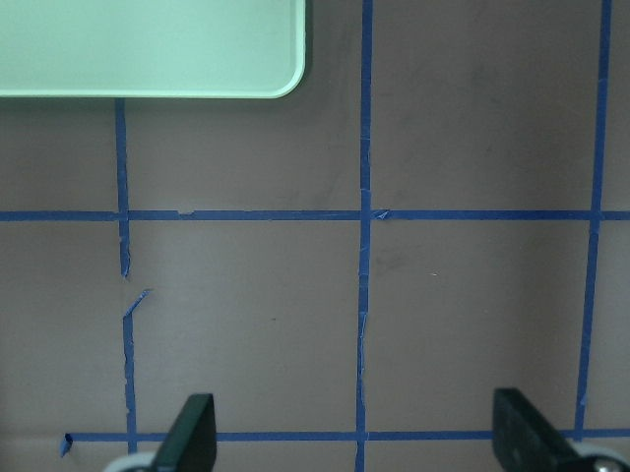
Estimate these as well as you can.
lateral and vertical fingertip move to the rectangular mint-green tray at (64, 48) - Left by 254 mm, up by 208 mm.
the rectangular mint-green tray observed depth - 432 mm.
